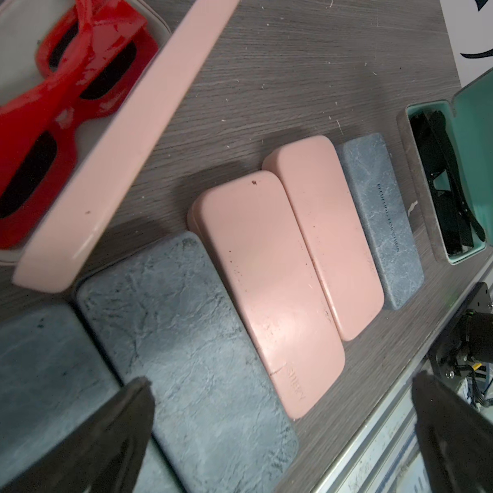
(1) How far in the gripper's pointing direction does the pink case seen at [240, 216] lie beyond the fingertips? Roughly is fine. Reply in plain English.
Solution: Still 11 centimetres.
(2) Is the pink case seen at [240, 216] left or right of the robot hand? Reply in plain English.
Solution: It's left for the pink case seen at [240, 216].
(3) In the gripper's own coordinates, how far up or down is the pink case seen at [240, 216] from its approach axis? Roughly is fine. Reply in plain English.
Solution: Nudge it 2 centimetres up.
